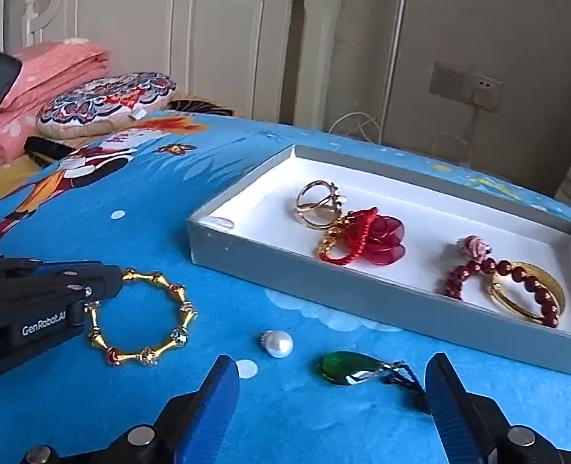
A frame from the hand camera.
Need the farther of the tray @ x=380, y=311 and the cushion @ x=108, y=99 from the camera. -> I'd go with the cushion.
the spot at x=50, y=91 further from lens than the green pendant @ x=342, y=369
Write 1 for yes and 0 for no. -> 1
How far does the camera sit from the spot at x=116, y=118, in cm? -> 74.7 cm, roughly.
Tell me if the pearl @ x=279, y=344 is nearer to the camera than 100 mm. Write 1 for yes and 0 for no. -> 0
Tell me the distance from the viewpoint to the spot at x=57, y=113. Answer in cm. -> The spot at x=57, y=113 sits about 72.8 cm away.
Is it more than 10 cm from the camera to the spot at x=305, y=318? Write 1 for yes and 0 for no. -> 1
